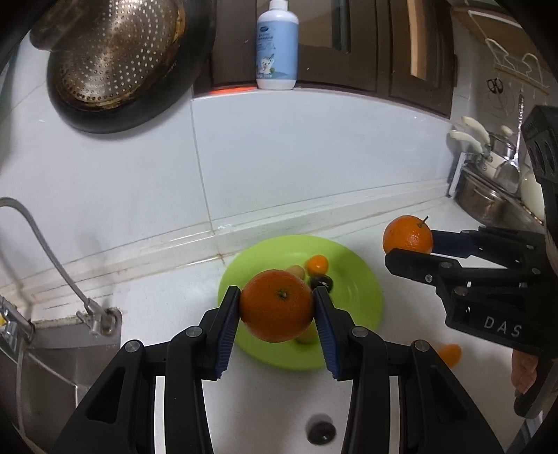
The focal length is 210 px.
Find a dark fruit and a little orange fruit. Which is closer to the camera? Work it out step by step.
Dark fruit: pixel (318, 279), depth ~ 27.3 cm
Little orange fruit: pixel (407, 232), depth ~ 12.9 cm
Compare the depths: 12.9 < 27.3
Closer to the camera: little orange fruit
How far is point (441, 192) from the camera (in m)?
0.523
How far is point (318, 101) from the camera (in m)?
0.267
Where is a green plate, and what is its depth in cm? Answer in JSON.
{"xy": [357, 293], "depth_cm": 27.3}
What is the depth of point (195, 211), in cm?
30.4
